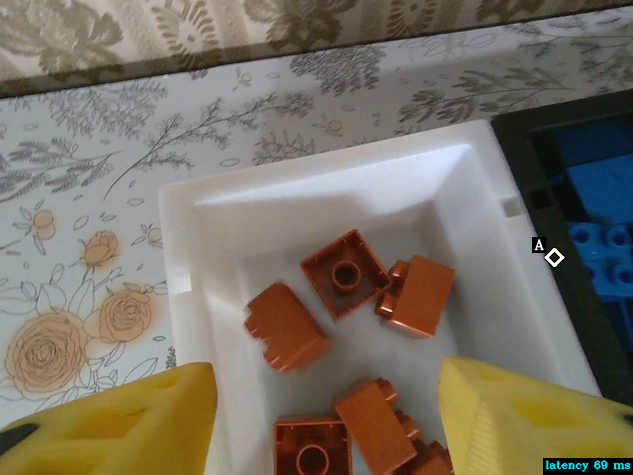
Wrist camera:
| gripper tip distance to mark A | 85 mm |
